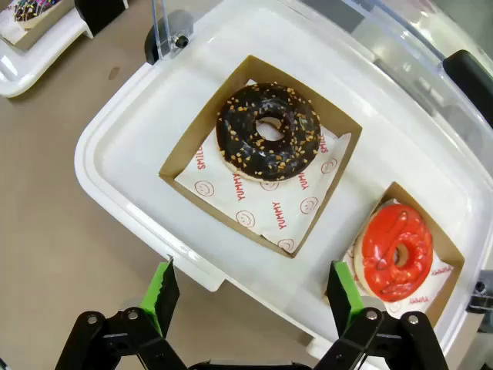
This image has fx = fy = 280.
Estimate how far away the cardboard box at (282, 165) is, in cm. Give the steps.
Real size ≈ 13.2 cm
Opposite edges: (200, 112), (329, 196)
Size in pixels = √((329 - 200)² + (196 - 112)²) = 154 px
Distance from the camera = focal length × real size / size in pixels = 280 × 13.2 / 154 = 24.0 cm
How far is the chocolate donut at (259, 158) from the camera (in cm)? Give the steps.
Real size ≈ 8.8 cm
Opposite edges: (216, 132), (320, 132)
Size in pixels = 320 - 216 = 104 px
Distance from the camera = focal length × real size / size in pixels = 280 × 8.8 / 104 = 23.7 cm
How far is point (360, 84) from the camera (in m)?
0.29
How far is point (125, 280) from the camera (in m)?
0.23
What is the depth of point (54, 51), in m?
0.23
